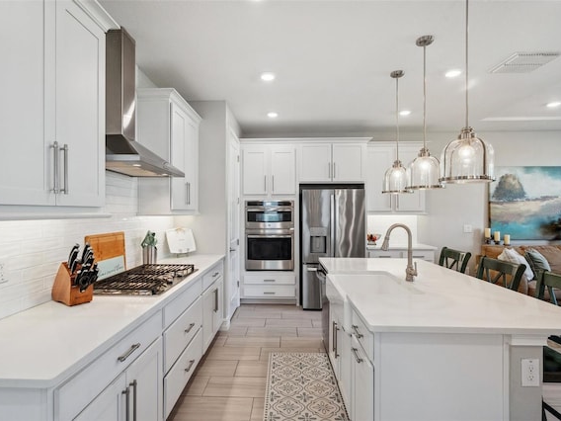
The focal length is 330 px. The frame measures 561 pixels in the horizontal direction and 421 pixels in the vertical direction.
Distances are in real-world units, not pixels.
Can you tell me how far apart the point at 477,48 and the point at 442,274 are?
181 cm

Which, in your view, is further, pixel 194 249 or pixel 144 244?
pixel 194 249

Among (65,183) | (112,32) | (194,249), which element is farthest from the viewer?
(194,249)

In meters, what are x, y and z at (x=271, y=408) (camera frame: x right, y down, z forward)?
(-0.07, 1.40, 2.31)

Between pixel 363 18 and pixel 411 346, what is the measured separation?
2.03 m

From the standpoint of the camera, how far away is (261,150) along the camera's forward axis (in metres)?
4.86

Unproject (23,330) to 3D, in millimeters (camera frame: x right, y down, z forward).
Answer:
(-1064, 496, 1317)

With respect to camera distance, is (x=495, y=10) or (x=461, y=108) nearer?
(x=495, y=10)

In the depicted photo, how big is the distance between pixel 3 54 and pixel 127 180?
1.73 metres

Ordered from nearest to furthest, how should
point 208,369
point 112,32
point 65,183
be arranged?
point 65,183
point 112,32
point 208,369

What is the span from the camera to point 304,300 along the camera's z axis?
15.2 feet

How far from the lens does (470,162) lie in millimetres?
1794

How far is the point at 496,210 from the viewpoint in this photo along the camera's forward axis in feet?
17.4

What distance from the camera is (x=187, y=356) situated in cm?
235

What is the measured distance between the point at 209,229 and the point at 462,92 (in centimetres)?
318

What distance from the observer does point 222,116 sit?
3810mm

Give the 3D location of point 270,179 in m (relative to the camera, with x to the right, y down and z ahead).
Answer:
(-0.16, -0.46, 4.84)

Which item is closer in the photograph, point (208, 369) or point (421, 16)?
point (421, 16)

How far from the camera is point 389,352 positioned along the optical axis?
142cm

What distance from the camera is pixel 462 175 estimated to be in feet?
5.98

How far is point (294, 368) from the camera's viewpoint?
2.89m

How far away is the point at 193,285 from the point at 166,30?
1893 mm

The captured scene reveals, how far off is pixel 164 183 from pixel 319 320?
8.58ft
